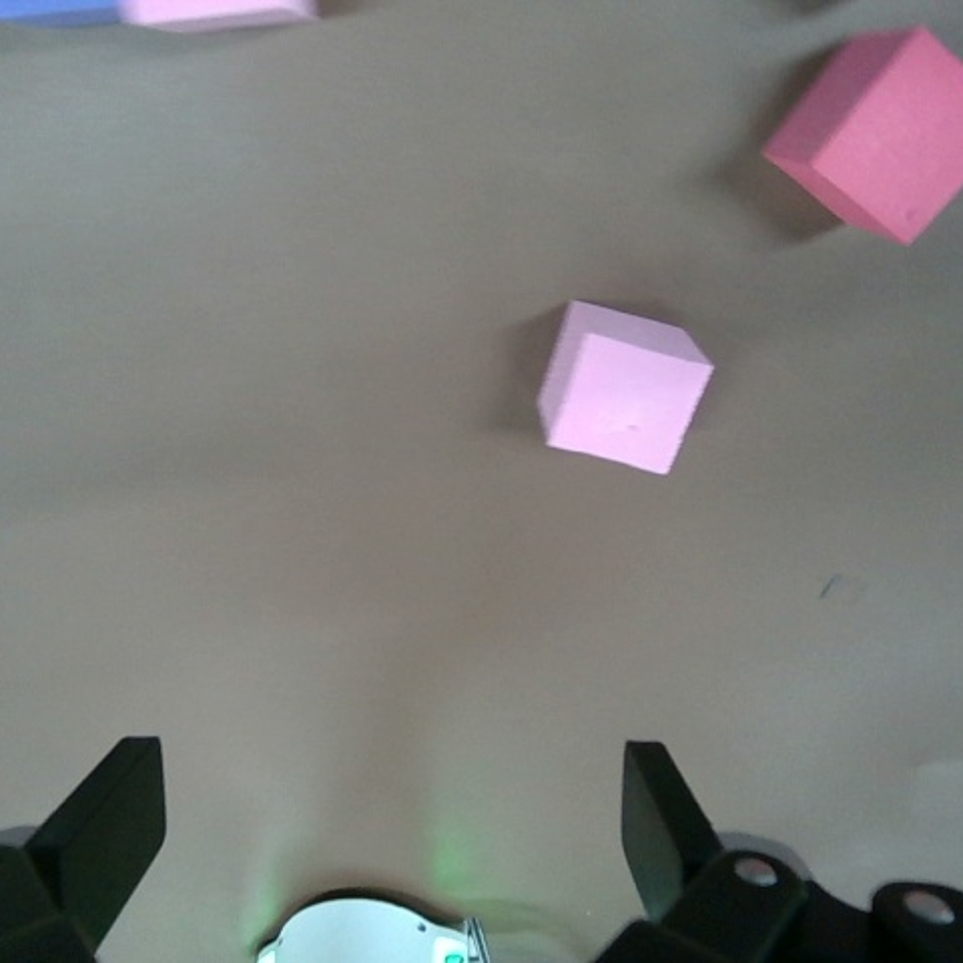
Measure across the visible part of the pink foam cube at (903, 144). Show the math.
Actual size ~ 8.2 cm
Endpoints: (823, 71), (956, 193)
Size in the image = sqrt((956 - 823)**2 + (193 - 71)**2) = 180 px
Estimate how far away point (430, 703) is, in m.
0.547
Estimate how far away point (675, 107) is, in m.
0.369
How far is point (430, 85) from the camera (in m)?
0.366
